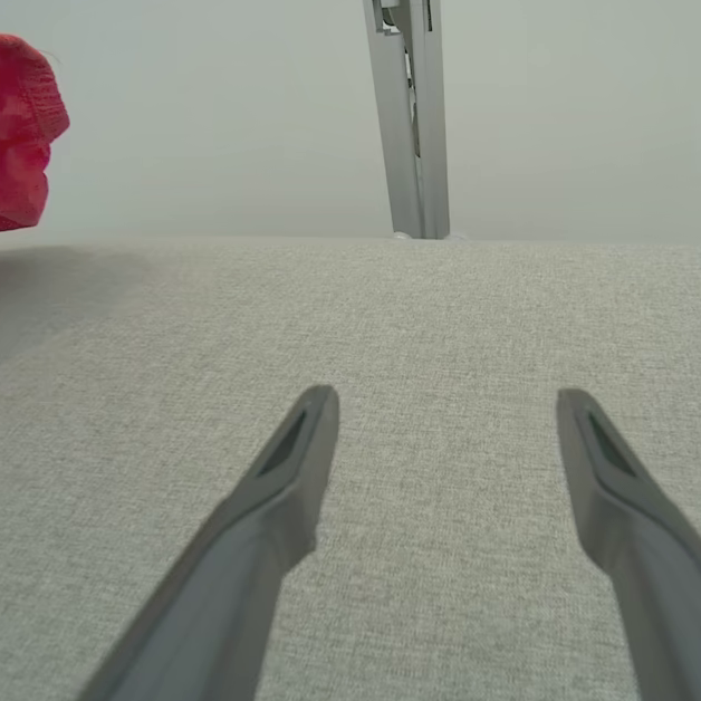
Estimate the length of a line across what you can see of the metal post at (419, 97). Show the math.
Actual size ≈ 7.9 cm
Edges: (376, 100), (445, 96)
Apparent size = √((445 - 376)² + (100 - 96)²) = 69 px
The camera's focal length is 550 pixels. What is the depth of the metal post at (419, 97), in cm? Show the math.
Distance from the camera = focal length × actual size / apparent size = 550 × 7.9 / 69 = 63.0 cm
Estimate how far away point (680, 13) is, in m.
0.52
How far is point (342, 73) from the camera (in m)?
0.61
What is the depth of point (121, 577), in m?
0.18
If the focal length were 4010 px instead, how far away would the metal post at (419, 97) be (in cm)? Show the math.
Distance from the camera = focal length × actual size / apparent size = 4010 × 7.9 / 69 = 459.1 cm
